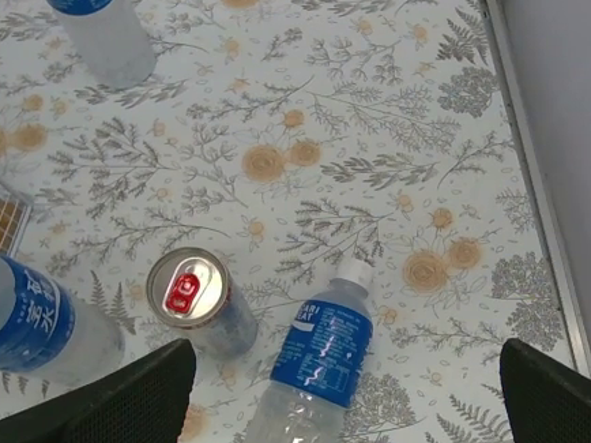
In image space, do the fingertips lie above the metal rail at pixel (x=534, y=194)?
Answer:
No.
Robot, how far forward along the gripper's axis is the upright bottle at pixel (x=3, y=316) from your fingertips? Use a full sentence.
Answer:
Projected onto the approach axis, the distance from the fingertips to the upright bottle at pixel (x=3, y=316) comes to 0.088m.
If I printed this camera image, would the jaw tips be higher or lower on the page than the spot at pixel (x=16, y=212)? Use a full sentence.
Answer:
The jaw tips are lower in the camera image.
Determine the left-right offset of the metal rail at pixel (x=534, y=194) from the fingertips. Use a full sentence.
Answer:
Lining my fingers up with the metal rail at pixel (x=534, y=194) takes a sideways move of 0.179m to the right.
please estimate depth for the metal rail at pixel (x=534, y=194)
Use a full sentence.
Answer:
The metal rail at pixel (x=534, y=194) is at a depth of 0.520m.
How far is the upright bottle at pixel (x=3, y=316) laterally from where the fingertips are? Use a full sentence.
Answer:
The lateral offset of the upright bottle at pixel (x=3, y=316) from the gripper fingertips is 0.188m to the left.
